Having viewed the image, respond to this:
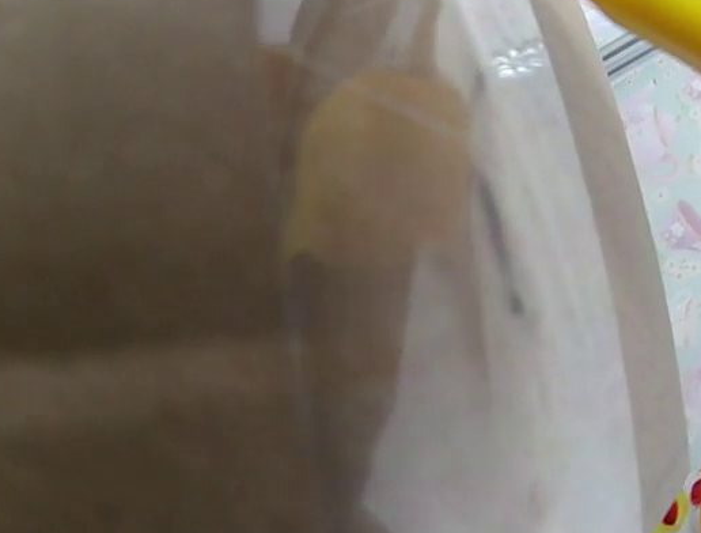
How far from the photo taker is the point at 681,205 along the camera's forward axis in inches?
22.25

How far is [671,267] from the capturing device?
0.557m

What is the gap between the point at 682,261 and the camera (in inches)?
21.58

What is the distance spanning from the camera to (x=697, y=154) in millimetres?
563

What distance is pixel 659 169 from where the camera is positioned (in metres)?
0.598

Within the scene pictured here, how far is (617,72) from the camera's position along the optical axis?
26.30 inches
